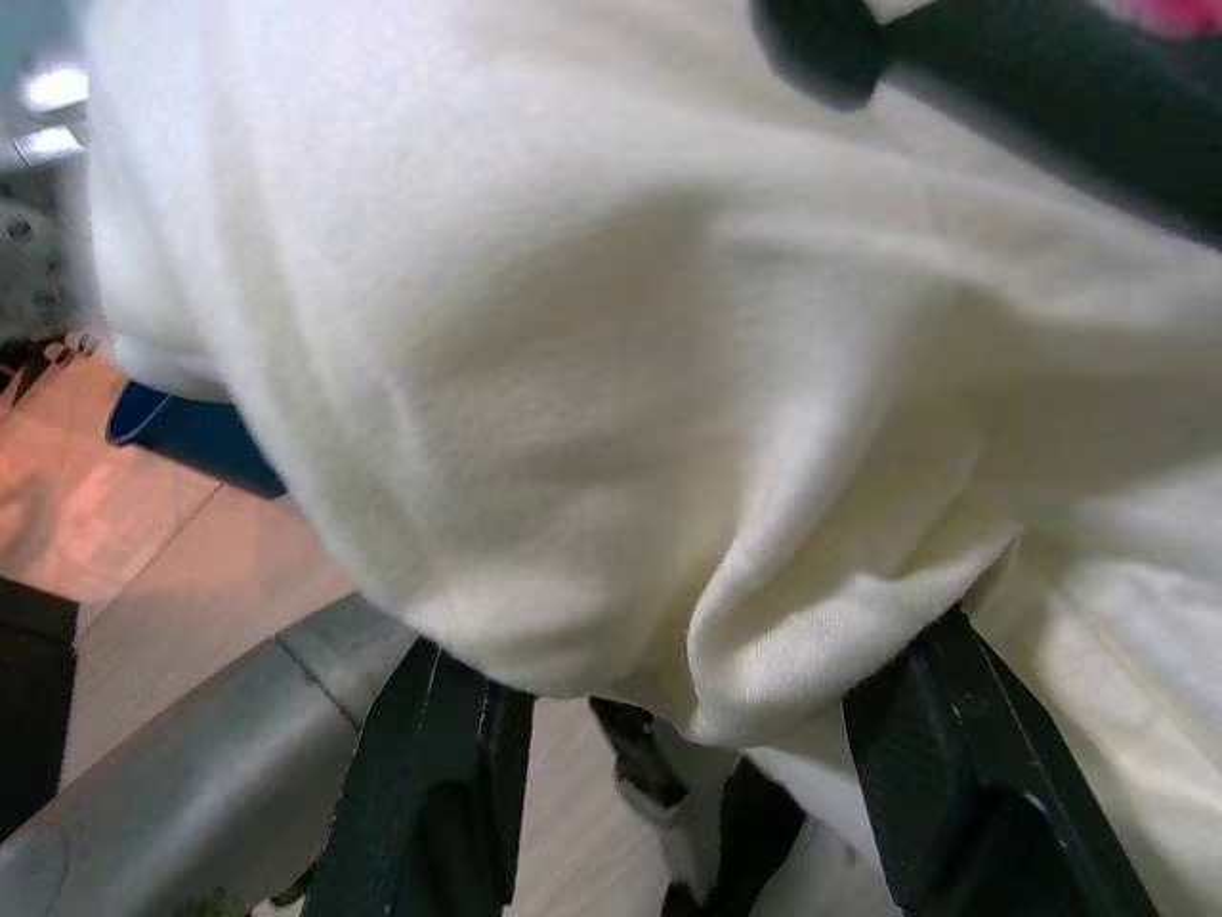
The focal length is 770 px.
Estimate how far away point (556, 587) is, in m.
0.068
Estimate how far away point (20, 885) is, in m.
0.240
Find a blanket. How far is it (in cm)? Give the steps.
Pixel: (631, 383)
Edge pixels: (542, 694), (829, 109)
Span in the image = sqrt((829 - 542)^2 + (694 - 109)^2) = 652 px
Real span: about 5.7 cm
Depth = focal length * real span / span in the image = 770 * 5.7 / 652 = 6.7 cm
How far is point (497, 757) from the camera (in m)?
0.070
